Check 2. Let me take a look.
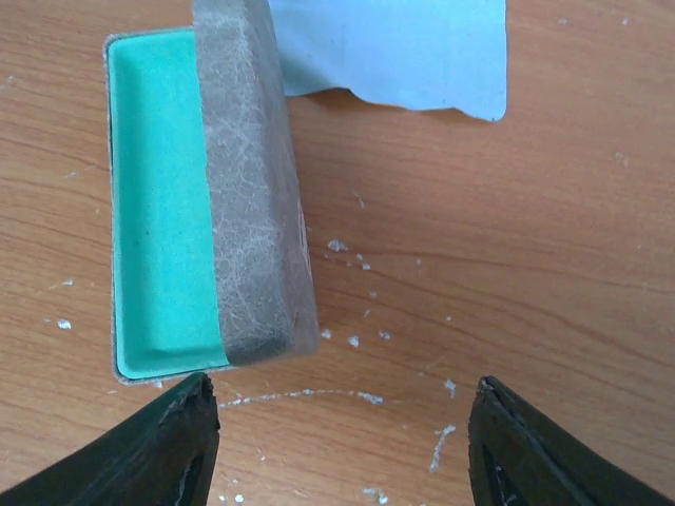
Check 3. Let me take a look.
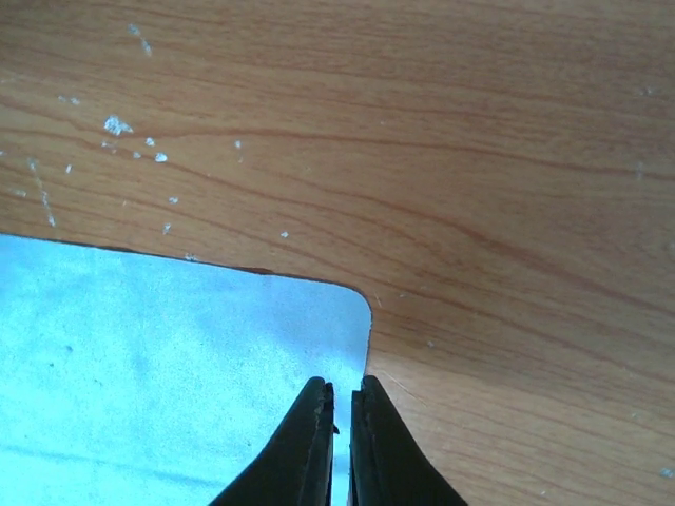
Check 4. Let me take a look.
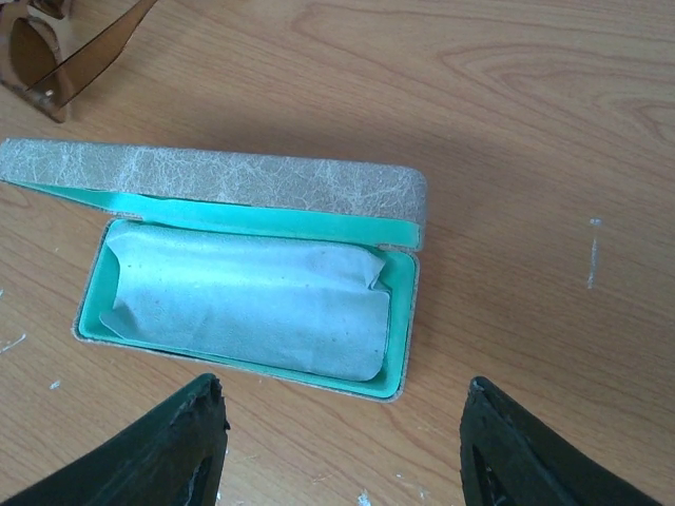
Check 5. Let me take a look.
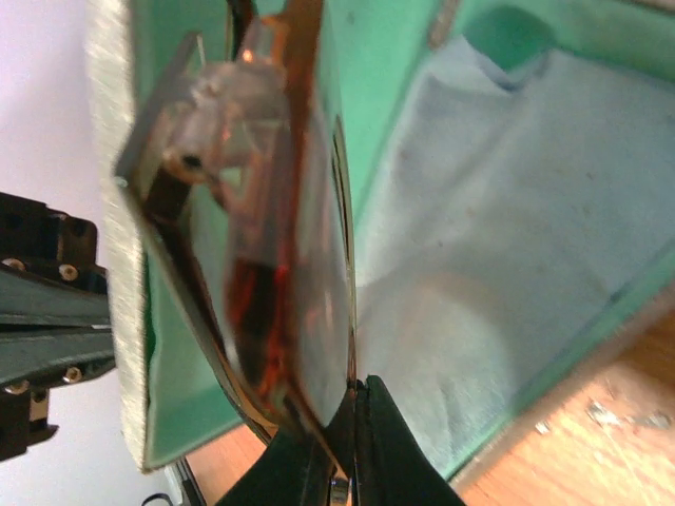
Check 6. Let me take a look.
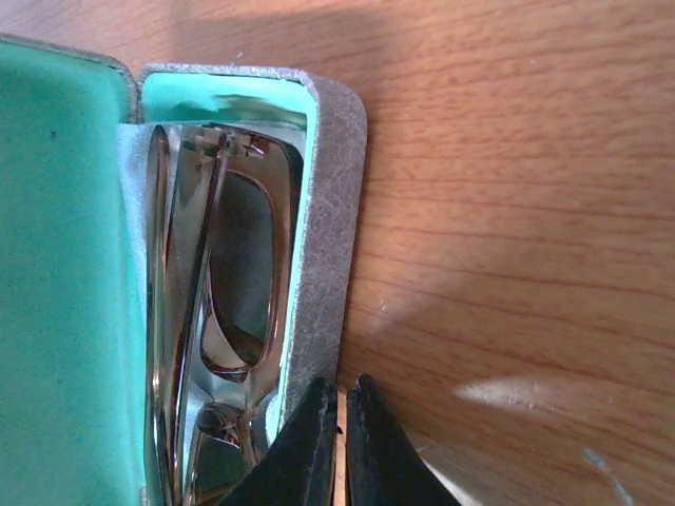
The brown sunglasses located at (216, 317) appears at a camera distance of 9.7 cm.
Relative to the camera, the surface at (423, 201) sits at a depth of 7.9 cm.
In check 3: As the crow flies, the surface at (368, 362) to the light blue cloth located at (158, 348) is 6.6 cm.
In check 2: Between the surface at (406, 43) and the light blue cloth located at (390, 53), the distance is 1.1 cm.
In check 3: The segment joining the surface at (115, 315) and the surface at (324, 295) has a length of 6.8 cm.
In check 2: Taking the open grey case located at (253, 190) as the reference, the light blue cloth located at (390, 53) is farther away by 11.1 cm.
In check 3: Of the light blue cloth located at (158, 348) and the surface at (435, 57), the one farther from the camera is the light blue cloth located at (158, 348).
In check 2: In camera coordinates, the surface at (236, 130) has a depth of 11.2 cm.
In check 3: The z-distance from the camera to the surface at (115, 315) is 13.0 cm.
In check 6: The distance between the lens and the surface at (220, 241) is 9.4 cm.
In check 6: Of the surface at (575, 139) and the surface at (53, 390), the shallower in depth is the surface at (575, 139).
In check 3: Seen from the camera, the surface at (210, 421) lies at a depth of 13.1 cm.
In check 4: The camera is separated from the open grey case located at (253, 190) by 12.9 cm.
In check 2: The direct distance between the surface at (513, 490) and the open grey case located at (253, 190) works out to 8.7 cm.
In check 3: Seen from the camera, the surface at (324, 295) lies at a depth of 12.0 cm.
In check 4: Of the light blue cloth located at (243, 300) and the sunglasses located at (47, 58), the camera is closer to the light blue cloth.
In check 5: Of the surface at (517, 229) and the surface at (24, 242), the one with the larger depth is the surface at (24, 242).
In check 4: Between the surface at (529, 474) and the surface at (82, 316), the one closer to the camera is the surface at (529, 474).
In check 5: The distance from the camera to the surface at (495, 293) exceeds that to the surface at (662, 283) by 2.9 cm.
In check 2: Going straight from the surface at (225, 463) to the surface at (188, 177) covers 12.5 cm.
